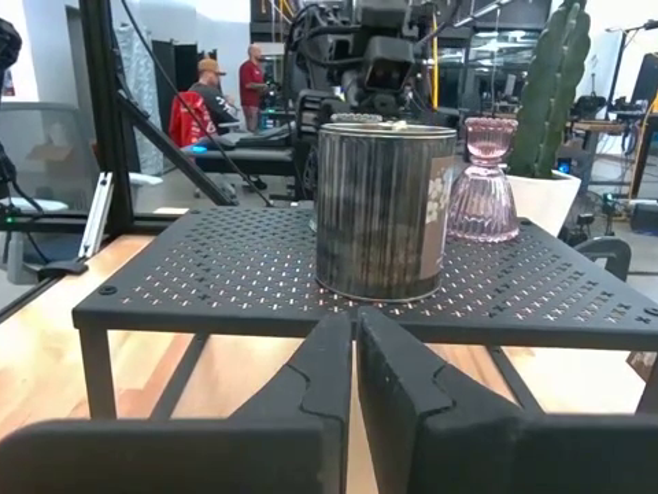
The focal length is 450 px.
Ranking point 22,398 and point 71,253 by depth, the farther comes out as point 71,253.
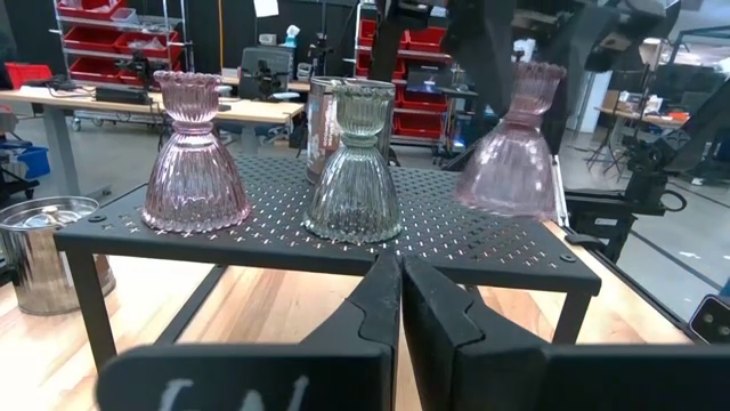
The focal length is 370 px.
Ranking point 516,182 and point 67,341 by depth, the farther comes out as point 67,341.
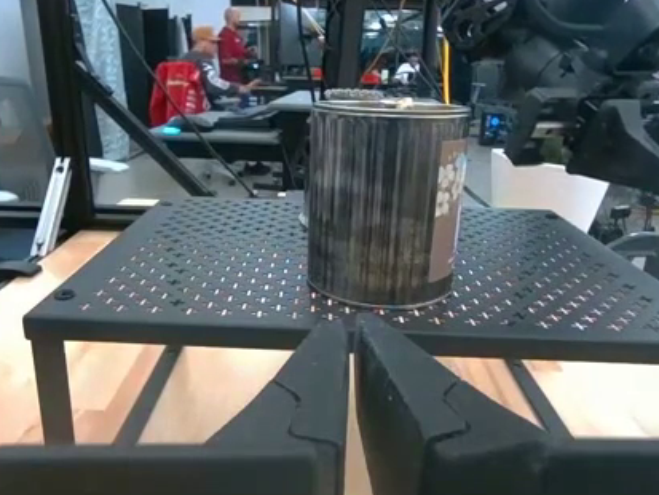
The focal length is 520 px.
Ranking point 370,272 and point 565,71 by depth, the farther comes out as point 565,71.
